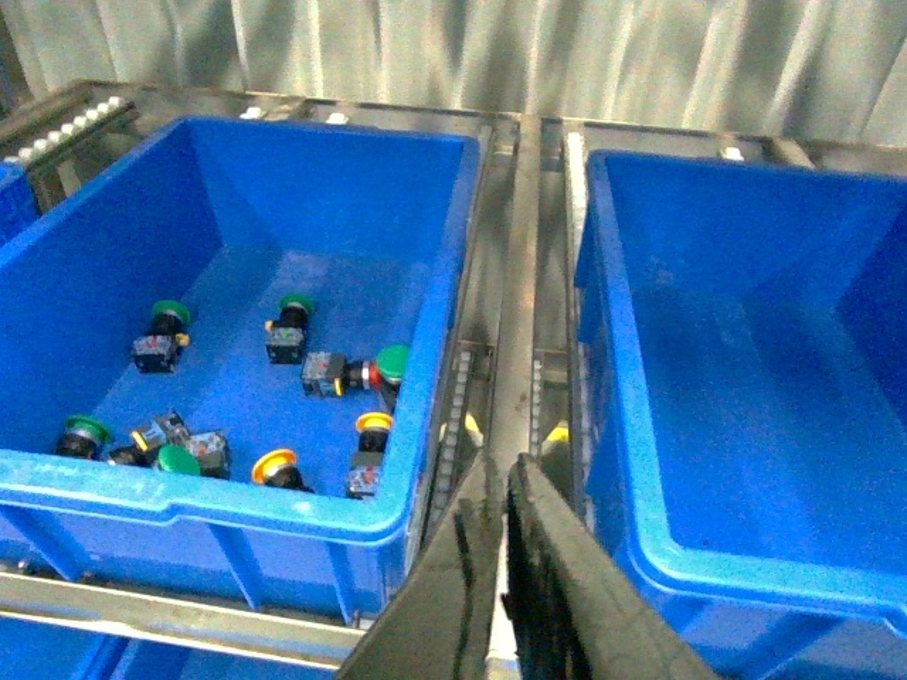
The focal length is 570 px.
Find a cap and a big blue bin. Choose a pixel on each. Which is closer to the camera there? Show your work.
Cap: pixel (175, 459), depth ≈ 45.0 cm
Big blue bin: pixel (744, 286), depth ≈ 70.3 cm
Compare the depths: 45.0 < 70.3
Closer to the camera: cap
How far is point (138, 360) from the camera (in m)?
0.574
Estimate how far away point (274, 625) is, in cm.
38.4
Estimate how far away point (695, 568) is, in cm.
26.2
